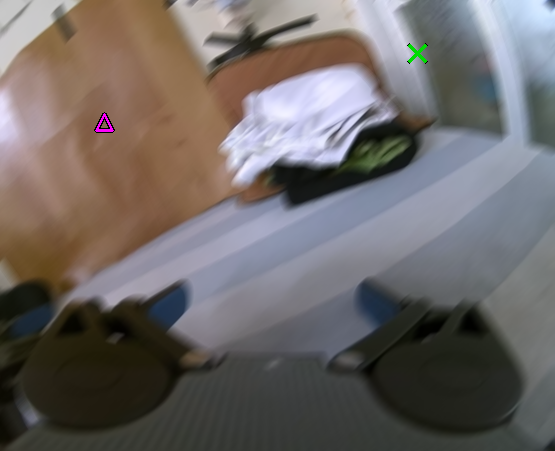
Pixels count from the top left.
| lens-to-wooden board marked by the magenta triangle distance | 40 cm |
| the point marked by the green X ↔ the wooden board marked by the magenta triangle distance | 65 cm |
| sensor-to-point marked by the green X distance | 39 cm |
